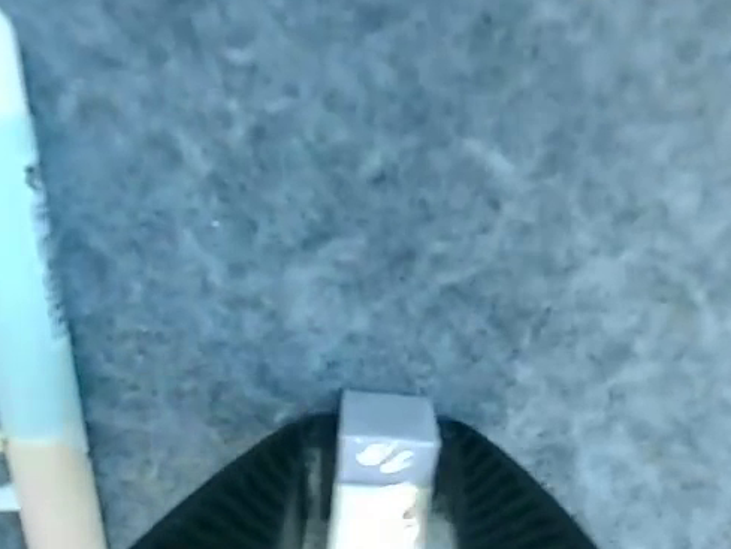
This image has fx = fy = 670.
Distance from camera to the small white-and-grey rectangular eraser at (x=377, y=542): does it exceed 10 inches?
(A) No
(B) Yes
(A) No
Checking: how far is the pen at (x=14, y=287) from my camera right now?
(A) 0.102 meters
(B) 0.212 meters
(A) 0.102 meters
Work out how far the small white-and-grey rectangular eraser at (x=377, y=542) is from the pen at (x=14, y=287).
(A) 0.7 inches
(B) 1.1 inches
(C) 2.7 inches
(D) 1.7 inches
(C) 2.7 inches
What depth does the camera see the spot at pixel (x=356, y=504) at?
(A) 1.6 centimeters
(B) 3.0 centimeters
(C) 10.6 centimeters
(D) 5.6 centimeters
(C) 10.6 centimeters
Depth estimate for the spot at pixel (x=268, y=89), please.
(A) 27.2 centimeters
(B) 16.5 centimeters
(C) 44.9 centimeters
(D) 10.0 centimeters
(D) 10.0 centimeters
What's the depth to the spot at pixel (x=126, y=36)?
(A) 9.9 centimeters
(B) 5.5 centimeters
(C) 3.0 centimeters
(A) 9.9 centimeters
